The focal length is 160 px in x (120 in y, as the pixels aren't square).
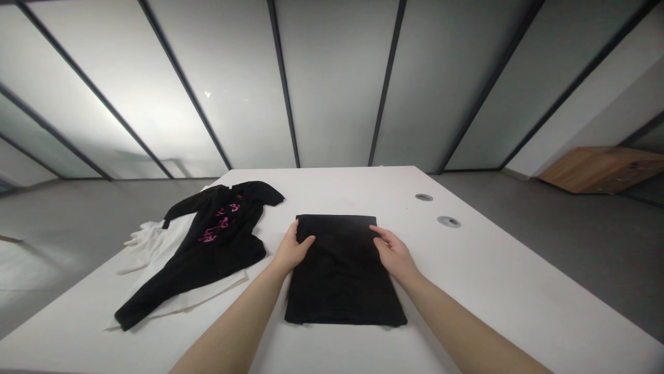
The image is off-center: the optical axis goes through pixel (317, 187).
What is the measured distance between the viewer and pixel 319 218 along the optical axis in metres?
0.478

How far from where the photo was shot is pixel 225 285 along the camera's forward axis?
1.292 feet

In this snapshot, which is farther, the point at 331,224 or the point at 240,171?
the point at 240,171

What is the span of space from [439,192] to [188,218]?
1048 mm

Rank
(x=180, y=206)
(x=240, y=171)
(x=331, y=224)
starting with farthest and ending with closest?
(x=240, y=171)
(x=180, y=206)
(x=331, y=224)

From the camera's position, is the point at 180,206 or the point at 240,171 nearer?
the point at 180,206

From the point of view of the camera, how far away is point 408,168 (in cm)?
98.3

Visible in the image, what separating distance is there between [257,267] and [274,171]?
709mm

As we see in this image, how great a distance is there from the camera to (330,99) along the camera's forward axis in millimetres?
1735

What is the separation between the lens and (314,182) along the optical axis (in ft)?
2.840

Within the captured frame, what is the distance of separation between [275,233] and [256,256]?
0.371ft

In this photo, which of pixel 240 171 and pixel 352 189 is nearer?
pixel 352 189

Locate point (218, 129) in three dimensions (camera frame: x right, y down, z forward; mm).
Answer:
(-1258, -983, 2044)

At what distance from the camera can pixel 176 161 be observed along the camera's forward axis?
8.554 ft

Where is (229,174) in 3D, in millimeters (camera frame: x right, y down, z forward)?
(-543, -109, 994)

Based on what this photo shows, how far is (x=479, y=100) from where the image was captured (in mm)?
1702

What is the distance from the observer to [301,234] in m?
0.451

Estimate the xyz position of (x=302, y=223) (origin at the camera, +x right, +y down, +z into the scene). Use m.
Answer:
(-0.045, 0.139, 0.475)

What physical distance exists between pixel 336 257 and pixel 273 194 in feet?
1.514

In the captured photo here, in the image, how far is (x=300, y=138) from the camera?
2.118 m

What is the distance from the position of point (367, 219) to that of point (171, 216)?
27.80 inches

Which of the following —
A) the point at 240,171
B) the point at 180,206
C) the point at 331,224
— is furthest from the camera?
the point at 240,171

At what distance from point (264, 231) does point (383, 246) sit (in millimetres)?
389
